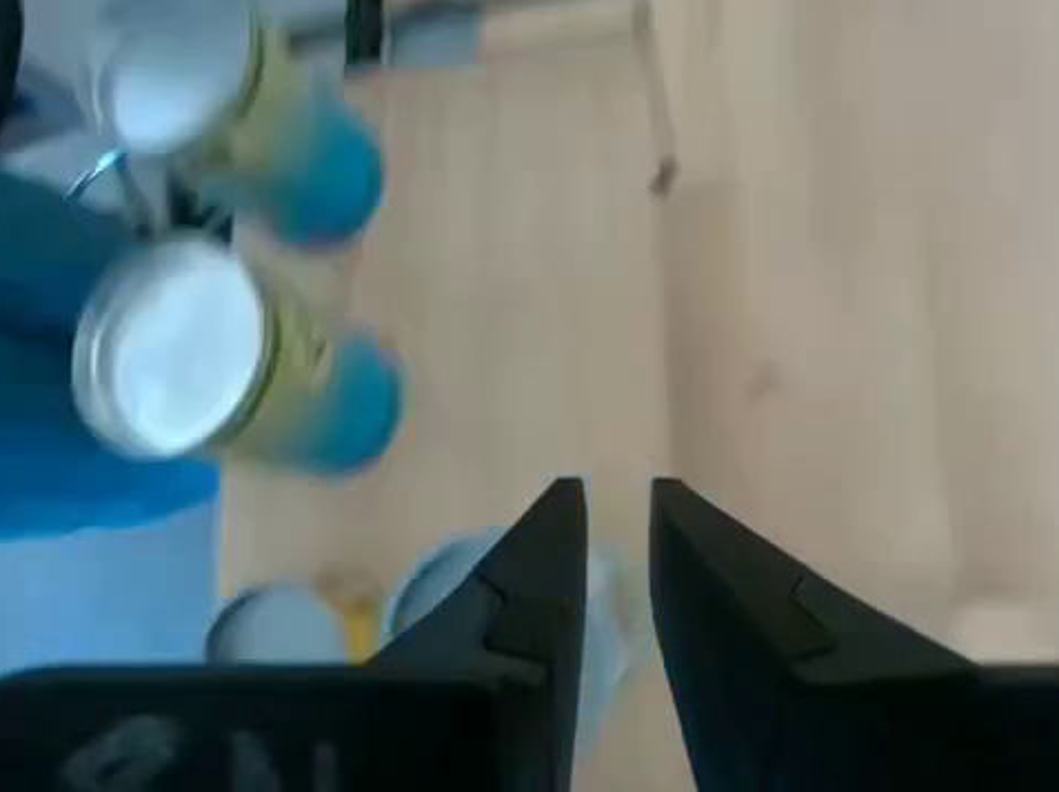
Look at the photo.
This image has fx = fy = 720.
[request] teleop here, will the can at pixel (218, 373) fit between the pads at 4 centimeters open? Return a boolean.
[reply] false
